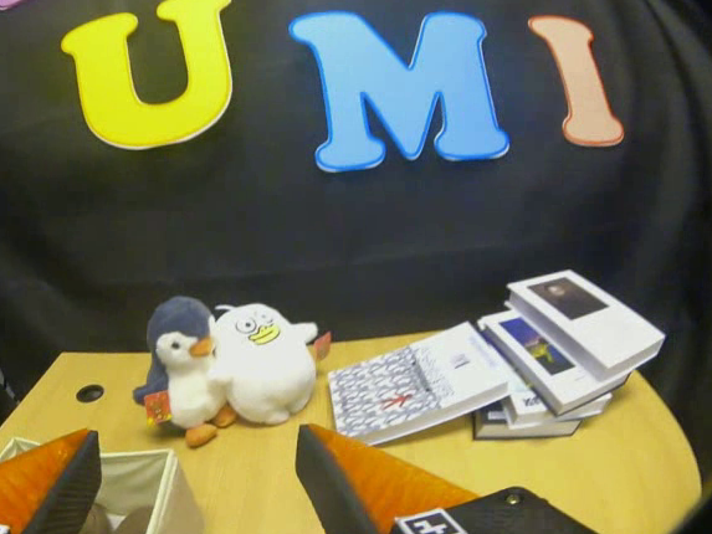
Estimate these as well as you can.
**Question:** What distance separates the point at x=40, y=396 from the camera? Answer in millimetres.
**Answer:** 587 mm

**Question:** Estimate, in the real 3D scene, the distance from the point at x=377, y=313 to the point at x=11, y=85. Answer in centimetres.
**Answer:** 89.4 cm

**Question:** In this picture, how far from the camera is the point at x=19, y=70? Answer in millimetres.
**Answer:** 505 mm

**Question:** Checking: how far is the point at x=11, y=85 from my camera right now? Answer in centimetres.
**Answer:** 51.2 cm

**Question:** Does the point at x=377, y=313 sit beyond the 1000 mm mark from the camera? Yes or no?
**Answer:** No

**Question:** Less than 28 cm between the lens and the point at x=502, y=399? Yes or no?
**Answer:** No

